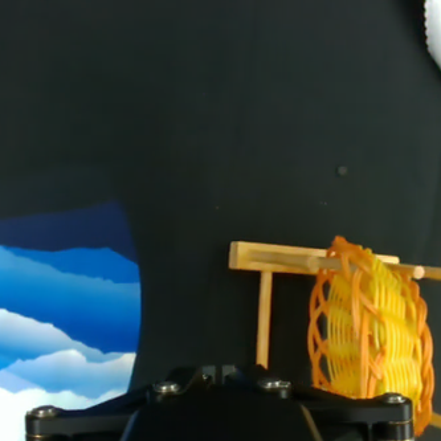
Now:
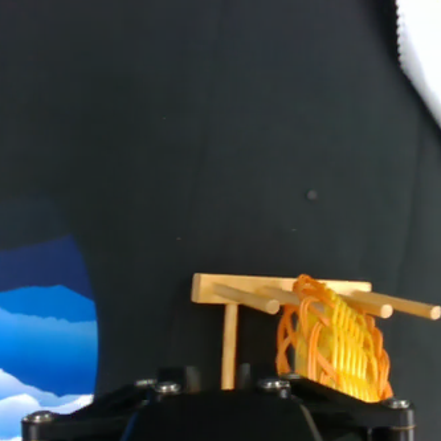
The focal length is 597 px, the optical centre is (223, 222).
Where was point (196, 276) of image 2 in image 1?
[233, 244]
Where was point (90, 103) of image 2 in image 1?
[135, 76]
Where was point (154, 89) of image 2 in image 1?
[194, 64]
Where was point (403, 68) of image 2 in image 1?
[430, 50]
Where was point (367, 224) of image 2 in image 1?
[395, 200]
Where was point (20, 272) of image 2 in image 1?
[70, 233]
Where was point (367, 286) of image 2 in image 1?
[395, 259]
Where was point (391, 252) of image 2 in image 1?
[418, 228]
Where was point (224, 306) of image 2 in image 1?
[259, 273]
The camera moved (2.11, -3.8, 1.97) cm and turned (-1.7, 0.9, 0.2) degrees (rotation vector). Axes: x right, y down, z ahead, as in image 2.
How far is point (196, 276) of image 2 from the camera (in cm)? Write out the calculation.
Match in image 1: (233, 244)
Lens distortion: small
Without the rotation = (233, 244) rotated by (1.7, -0.9, -0.2) degrees = (224, 226)
Parallax in y = 226 - 276 = -50 px
Pixels from centre = 226 - 222 = 4 px
Depth = (focal length · move down - pixels from centre · move ahead) / parallax = (597 · (-3.8) - 4 · 1.97) / (-50) = (-2268.6 - 7.88) / (-50) = -2276.48 / (-50) = 45.5 cm
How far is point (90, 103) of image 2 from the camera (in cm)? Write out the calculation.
Match in image 1: (135, 76)
Lens distortion: small
Without the rotation = (135, 76) rotated by (1.7, -0.9, -0.2) degrees = (124, 57)
Parallax in y = 57 - 103 = -46 px
Pixels from centre = 57 - 222 = -165 px
Depth = (focal length · move down - pixels from centre · move ahead) / parallax = (597 · (-3.8) - (-165) · 1.97) / (-46) = (-2268.6 - (-325.05)) / (-46) = -1943.55 / (-46) = 42.3 cm
